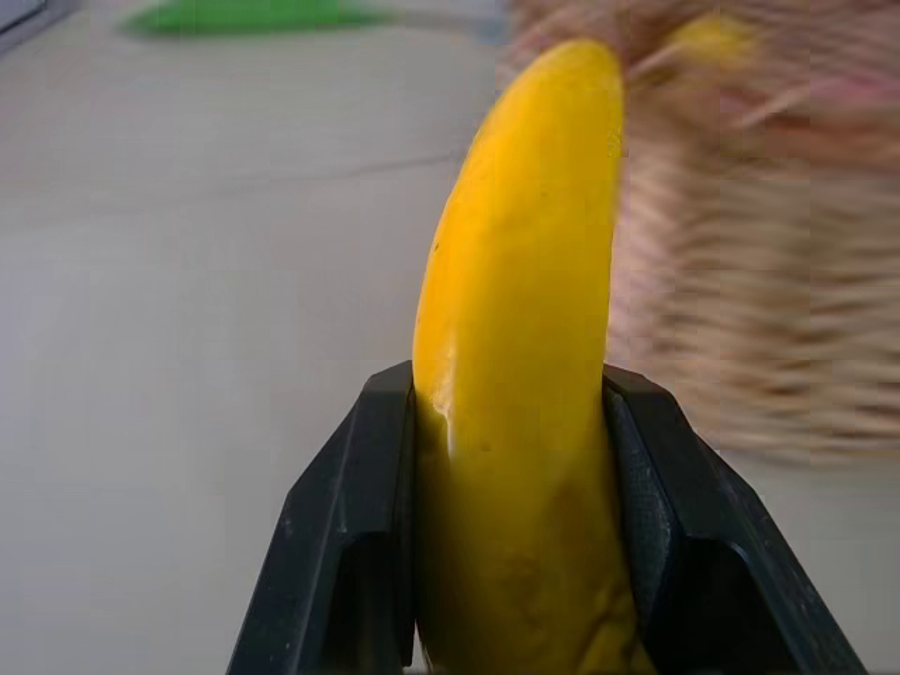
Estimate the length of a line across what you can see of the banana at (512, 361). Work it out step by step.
Real span ≈ 2.7 cm
Opposite edges: (414, 366), (602, 357)
Apparent span = √((602 - 414)² + (366 - 357)²) = 188 px
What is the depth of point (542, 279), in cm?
7.8
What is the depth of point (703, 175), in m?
0.120
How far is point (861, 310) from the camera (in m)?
0.123
